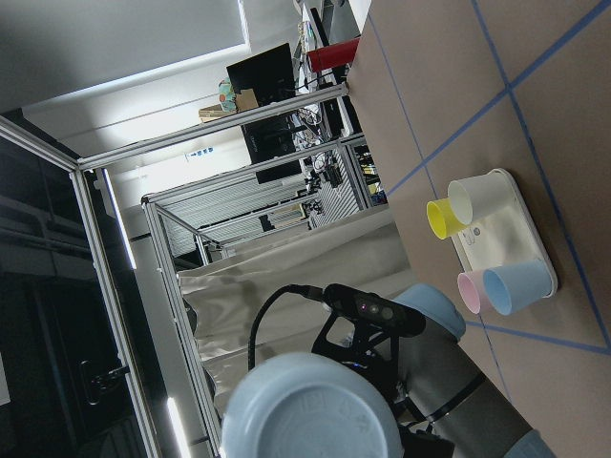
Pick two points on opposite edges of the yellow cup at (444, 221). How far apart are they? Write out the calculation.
Actual size ≈ 7.6 cm
Opposite edges: (431, 201), (453, 234)
Size in pixels = √((453 - 431)² + (234 - 201)²) = 40 px
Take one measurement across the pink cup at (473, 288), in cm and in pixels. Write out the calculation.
Actual size ≈ 7.4 cm
Opposite edges: (469, 272), (479, 312)
Size in pixels = √((479 - 469)² + (312 - 272)²) = 41 px
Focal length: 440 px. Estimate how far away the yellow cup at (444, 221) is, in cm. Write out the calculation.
Depth = focal length · actual size / size in pixels = 440 · 7.6 / 40 = 83.6 cm
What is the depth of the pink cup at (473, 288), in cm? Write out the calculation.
Depth = focal length · actual size / size in pixels = 440 · 7.4 / 41 = 79.4 cm
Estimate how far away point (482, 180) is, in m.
0.708
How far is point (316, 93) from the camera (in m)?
1.455
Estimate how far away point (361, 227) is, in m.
1.993
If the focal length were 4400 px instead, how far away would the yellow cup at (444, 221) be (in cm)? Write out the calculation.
Depth = focal length · actual size / size in pixels = 4400 · 7.6 / 40 = 836.0 cm
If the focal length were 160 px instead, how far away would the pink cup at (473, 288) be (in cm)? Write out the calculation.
Depth = focal length · actual size / size in pixels = 160 · 7.4 / 41 = 28.9 cm
